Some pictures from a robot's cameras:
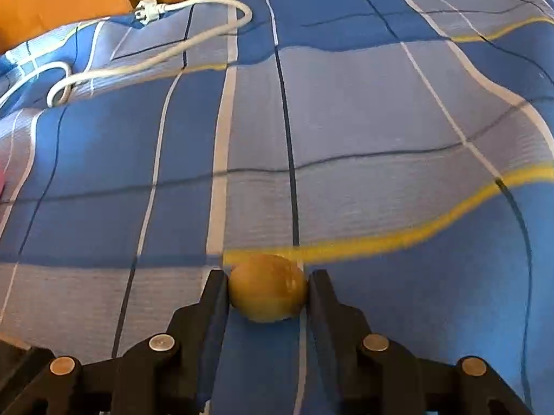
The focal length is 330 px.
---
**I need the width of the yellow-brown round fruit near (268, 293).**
Approx. 1.1 inches.

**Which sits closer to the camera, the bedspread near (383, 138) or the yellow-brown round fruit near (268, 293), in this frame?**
The yellow-brown round fruit.

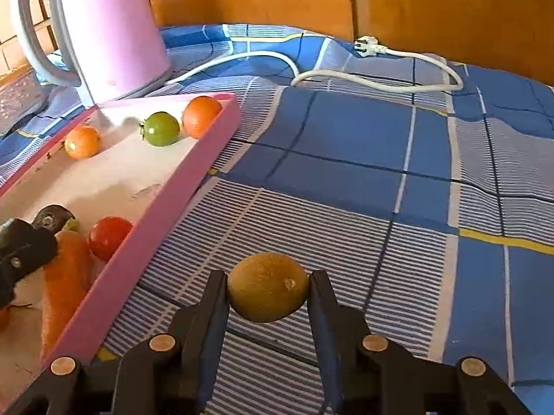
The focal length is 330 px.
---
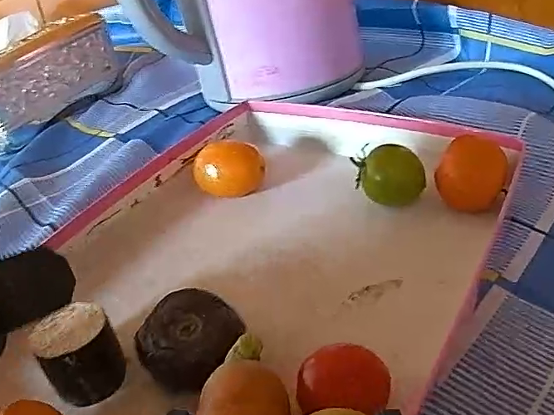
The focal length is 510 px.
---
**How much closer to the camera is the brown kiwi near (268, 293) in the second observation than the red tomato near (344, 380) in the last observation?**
2.0 inches.

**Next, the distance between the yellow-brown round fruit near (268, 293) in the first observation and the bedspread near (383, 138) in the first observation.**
Approx. 4.1 inches.

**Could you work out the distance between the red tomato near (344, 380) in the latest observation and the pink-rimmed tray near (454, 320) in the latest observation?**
Approx. 1.6 inches.

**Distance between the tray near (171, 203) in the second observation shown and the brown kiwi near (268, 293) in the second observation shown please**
Approx. 4.8 inches.

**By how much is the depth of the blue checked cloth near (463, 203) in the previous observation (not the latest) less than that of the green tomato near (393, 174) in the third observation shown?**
1.5 inches.

